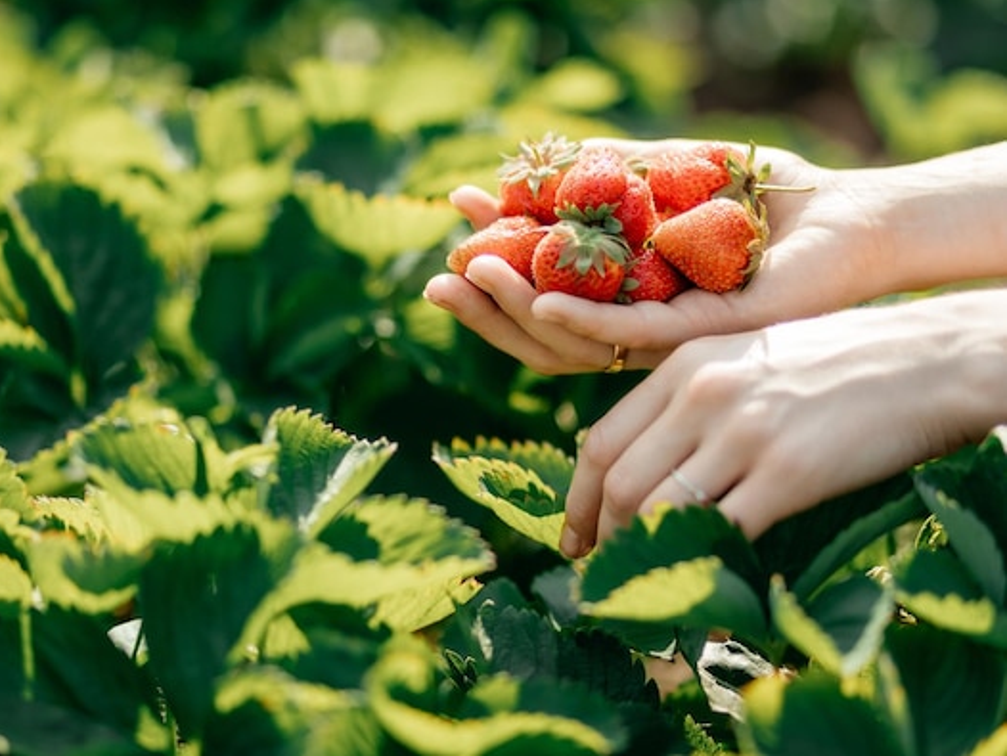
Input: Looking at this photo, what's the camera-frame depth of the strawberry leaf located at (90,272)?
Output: About 36.9 inches.
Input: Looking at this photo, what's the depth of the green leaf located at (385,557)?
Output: About 28.4 inches.
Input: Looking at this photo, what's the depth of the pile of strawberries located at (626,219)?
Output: About 33.5 inches.
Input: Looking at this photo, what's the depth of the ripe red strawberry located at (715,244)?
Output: About 32.5 inches.
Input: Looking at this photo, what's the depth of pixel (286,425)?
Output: About 29.8 inches.
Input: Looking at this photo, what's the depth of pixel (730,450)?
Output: About 29.0 inches.
